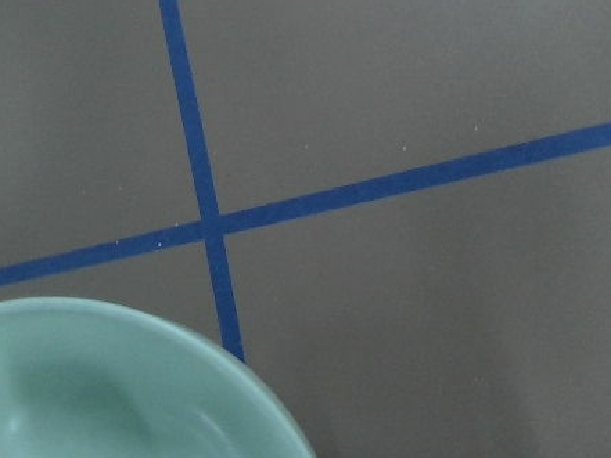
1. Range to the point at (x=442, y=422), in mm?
279 millimeters from the camera.
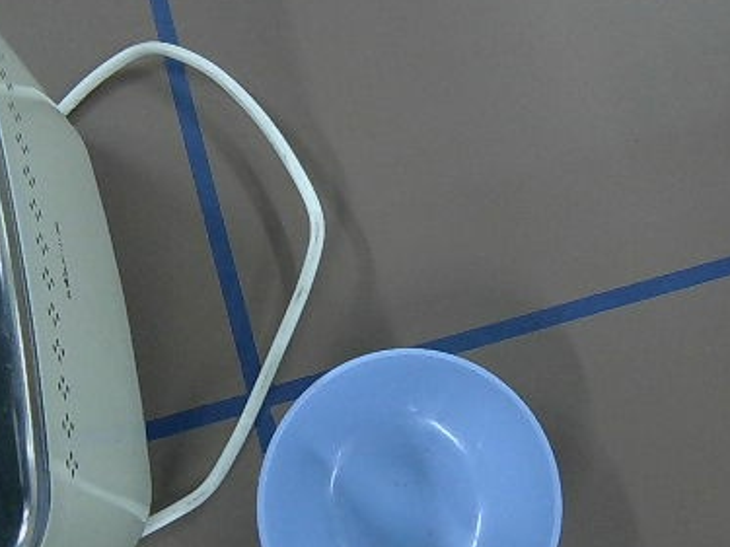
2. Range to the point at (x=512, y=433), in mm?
425 millimeters from the camera.
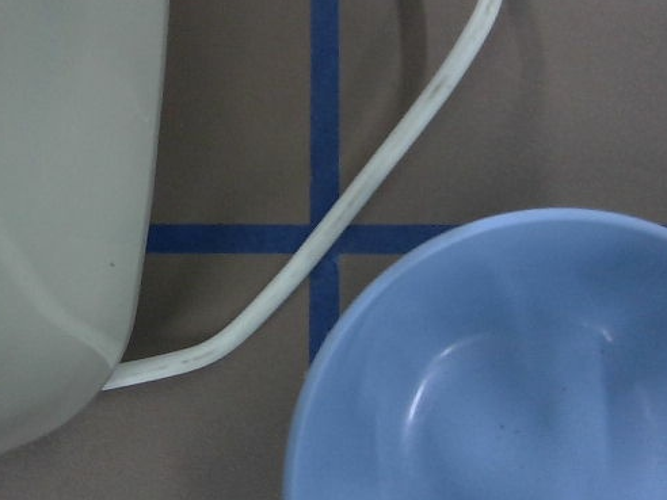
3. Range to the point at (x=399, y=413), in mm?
196 millimeters from the camera.
